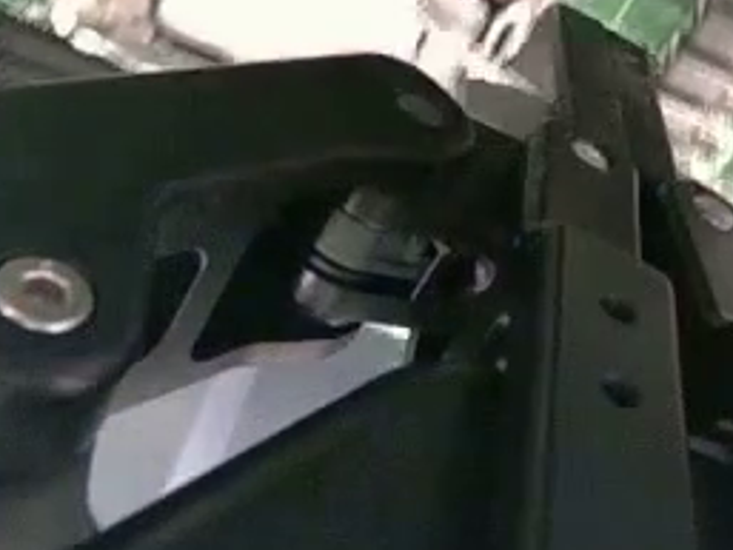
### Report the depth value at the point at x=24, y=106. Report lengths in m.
Approximately 0.090m

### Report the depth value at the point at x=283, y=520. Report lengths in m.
Approximately 0.072m

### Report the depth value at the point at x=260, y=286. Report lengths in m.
Approximately 0.107m

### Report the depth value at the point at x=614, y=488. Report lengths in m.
Approximately 0.073m

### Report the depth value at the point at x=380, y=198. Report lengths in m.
Approximately 0.108m

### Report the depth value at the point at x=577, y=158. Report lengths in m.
Approximately 0.117m

